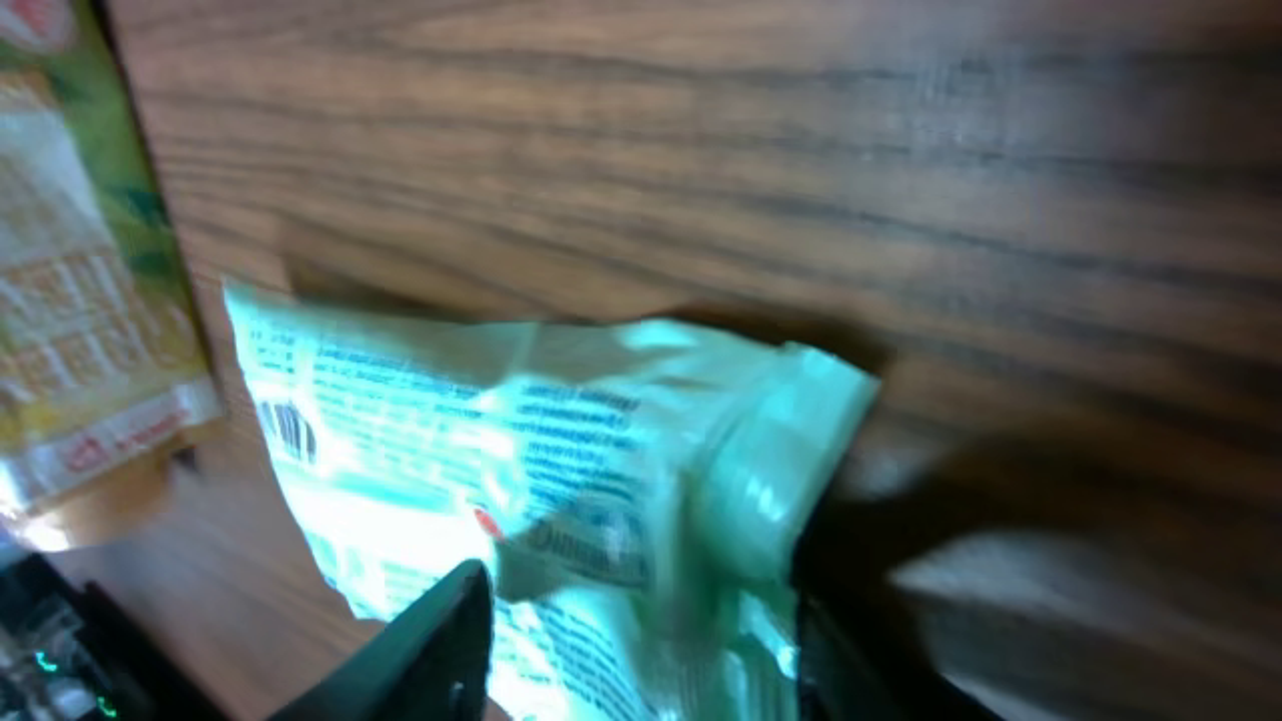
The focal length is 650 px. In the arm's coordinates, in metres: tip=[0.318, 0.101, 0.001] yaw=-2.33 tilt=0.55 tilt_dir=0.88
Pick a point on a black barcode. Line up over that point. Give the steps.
Black barcode: pixel (287, 427)
Where the gripper would land: (633, 596)
Gap right in the picture ≈ -0.085 m
Gap up in the picture ≈ 0.001 m
Picture right, in the arm's axes = (cos(yaw), sin(yaw)) = (cos(-2.33), sin(-2.33)) = (-0.688, -0.725)
Picture up, in the arm's axes = (-sin(yaw), cos(yaw)) = (0.725, -0.688)
Move = gap right × picture right + gap up × picture up = -0.085 × (-0.688, -0.725) + 0.001 × (0.725, -0.688) = (0.059, 0.061) m
Target = tip + move = (0.318, 0.101) + (0.059, 0.061) = (0.377, 0.162) m
Distance to move = √(0.059² + 0.061²) = 0.085 m
Lined up before moving (within 0.02 m)? 0.085 ≥ 0.02, so no
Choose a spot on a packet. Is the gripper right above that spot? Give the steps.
Packet: pixel (109, 399)
Where the gripper would land: (633, 596)
Gap right in the picture ≈ -0.159 m
Gap up in the picture ≈ -0.012 m (as if seen from straight overhead; perspective puts the point's pixel above the landing spot)
Picture right, in the arm's axes = (cos(yaw), sin(yaw)) = (cos(-2.33), sin(-2.33)) = (-0.688, -0.725)
Picture up, in the arm's axes = (-sin(yaw), cos(yaw)) = (0.725, -0.688)
Move = gap right × picture right + gap up × picture up = -0.159 × (-0.688, -0.725) + (-0.012) × (0.725, -0.688) = (0.101, 0.124) m
Target = tip + move = (0.318, 0.101) + (0.101, 0.124) = (0.419, 0.225) m
Distance to move = √(0.101² + 0.124²) = 0.160 m
Lined up (within 0.02 m)? 0.160 ≥ 0.02, so no
